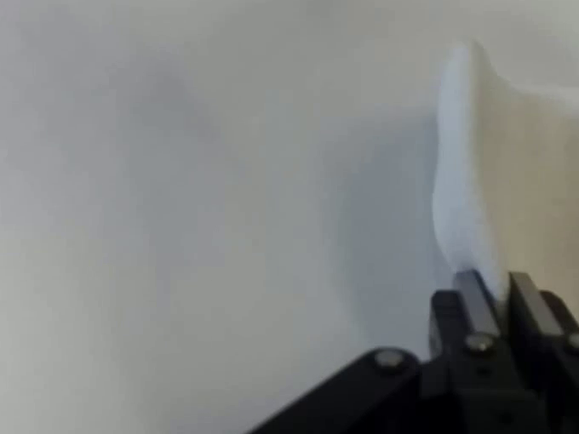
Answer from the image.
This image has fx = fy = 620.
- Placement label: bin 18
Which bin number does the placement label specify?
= The placement label specifies bin 18.
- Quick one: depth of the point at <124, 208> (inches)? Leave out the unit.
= 8.0
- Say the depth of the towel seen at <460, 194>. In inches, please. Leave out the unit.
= 6.9
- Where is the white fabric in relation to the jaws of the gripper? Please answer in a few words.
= Between the gripper's jaws
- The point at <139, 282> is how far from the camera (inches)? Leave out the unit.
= 8.0
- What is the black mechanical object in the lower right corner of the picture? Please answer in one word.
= Gripper
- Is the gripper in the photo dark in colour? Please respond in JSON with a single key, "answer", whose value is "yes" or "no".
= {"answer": "yes"}
